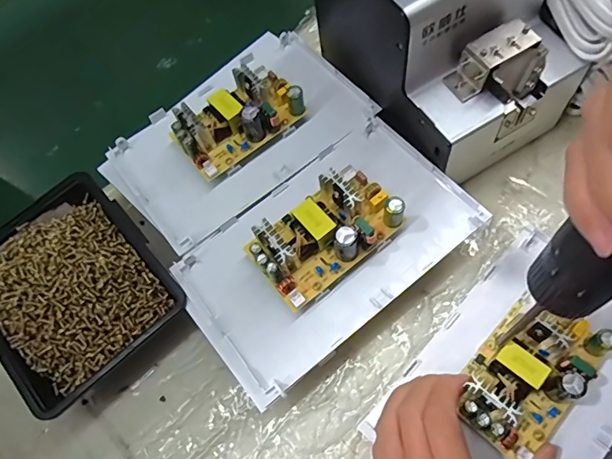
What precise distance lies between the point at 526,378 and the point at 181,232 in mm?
251

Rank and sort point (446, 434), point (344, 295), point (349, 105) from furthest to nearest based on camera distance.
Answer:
point (349, 105) → point (344, 295) → point (446, 434)

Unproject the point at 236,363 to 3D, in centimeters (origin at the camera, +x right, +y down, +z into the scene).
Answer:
(-4.5, 8.6, 29.2)

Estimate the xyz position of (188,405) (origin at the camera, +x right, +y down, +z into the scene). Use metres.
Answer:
(-0.084, 0.127, 0.328)

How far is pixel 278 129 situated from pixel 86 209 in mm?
161

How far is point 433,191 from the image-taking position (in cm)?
33.2

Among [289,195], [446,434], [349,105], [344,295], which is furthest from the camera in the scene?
[349,105]

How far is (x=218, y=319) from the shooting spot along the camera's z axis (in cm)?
30.6

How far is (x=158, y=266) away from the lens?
0.326 m

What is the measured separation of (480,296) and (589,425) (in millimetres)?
101

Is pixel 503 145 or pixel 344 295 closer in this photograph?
pixel 344 295

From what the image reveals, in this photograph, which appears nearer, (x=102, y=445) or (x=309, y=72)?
(x=102, y=445)

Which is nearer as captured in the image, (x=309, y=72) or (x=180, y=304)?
(x=180, y=304)

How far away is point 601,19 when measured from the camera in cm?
29.8

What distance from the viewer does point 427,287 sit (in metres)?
0.344

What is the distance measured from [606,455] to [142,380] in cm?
31.4

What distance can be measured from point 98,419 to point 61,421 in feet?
0.088

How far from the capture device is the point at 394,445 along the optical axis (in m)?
0.269

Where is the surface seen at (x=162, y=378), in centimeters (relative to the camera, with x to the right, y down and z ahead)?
(-10.7, 11.1, 33.9)

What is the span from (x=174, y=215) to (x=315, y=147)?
123 millimetres

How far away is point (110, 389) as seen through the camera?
0.339m

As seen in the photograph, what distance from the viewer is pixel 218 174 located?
0.348 m

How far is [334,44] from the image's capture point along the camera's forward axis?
1.309 ft
